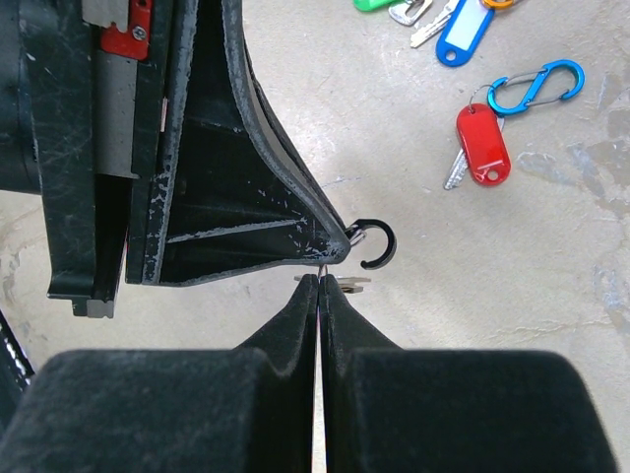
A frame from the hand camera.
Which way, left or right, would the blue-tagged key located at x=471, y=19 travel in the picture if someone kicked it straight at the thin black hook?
left

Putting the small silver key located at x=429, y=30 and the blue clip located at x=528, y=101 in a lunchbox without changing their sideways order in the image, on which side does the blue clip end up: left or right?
right

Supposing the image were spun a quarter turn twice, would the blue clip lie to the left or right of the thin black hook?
left

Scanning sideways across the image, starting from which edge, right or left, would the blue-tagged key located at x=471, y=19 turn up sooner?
right

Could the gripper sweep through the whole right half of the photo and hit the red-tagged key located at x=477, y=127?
yes

